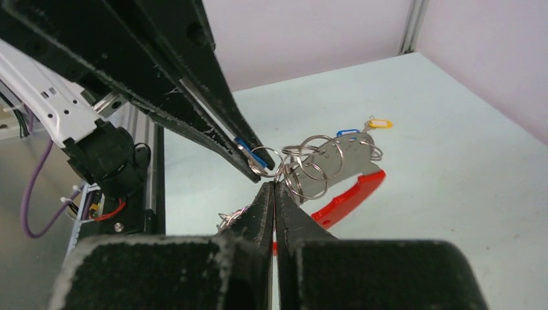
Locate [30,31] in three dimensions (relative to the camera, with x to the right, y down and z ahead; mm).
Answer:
(-83, -42, 93)

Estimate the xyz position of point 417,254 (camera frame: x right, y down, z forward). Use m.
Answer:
(0.017, 0.012, 0.033)

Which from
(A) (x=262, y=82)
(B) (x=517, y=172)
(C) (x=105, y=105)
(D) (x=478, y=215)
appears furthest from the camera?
(A) (x=262, y=82)

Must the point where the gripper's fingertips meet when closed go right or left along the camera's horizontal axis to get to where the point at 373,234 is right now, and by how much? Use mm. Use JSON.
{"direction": "right", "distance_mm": 150}

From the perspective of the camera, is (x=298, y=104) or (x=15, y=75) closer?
(x=15, y=75)

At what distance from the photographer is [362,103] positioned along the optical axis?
637 mm

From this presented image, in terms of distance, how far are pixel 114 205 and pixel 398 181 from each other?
49.6 cm

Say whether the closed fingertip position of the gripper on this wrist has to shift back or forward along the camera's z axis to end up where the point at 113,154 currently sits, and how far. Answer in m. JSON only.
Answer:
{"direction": "forward", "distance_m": 0.269}

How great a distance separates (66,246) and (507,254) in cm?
66.8

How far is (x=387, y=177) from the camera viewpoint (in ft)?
1.615

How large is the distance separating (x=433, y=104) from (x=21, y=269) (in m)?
0.821

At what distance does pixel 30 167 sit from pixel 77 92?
0.327 metres

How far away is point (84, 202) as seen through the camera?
501 millimetres

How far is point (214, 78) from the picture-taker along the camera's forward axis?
0.121 m

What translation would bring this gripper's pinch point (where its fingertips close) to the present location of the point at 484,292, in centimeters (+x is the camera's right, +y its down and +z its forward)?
(27.2, 16.1, 20.9)

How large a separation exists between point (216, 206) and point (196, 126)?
1.222 ft

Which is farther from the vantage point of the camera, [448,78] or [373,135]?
[448,78]

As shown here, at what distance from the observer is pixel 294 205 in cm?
10.6

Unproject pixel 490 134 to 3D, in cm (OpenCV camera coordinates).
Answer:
(42.7, -4.4, 54.7)

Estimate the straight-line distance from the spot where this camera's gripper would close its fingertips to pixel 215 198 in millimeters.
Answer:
361

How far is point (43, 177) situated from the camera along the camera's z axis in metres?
0.554

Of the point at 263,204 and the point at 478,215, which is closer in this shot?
the point at 263,204

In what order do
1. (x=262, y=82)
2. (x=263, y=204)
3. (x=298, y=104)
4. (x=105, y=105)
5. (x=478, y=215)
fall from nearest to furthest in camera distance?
(x=263, y=204), (x=105, y=105), (x=478, y=215), (x=298, y=104), (x=262, y=82)

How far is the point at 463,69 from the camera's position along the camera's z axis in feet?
2.163

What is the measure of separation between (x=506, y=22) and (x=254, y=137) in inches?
26.10

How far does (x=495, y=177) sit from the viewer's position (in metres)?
0.476

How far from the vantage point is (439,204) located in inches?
17.75
